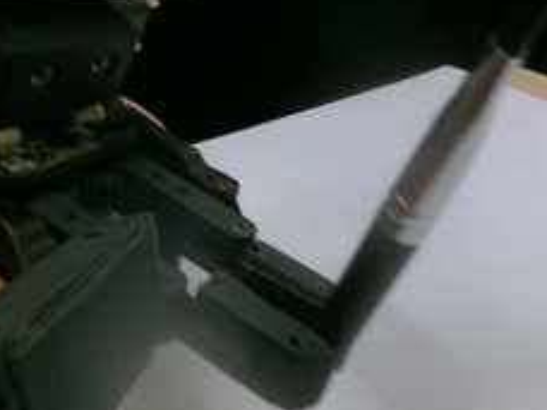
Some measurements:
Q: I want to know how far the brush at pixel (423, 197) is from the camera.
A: I'd say 4.1 inches.
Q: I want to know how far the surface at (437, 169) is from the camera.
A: I'd say 3.9 inches.
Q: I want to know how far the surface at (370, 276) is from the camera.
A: I'd say 4.6 inches.
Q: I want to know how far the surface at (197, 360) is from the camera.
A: I'd say 11.0 inches.
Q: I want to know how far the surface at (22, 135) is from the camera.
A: I'd say 6.5 inches.
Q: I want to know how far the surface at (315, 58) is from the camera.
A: I'd say 34.0 inches.
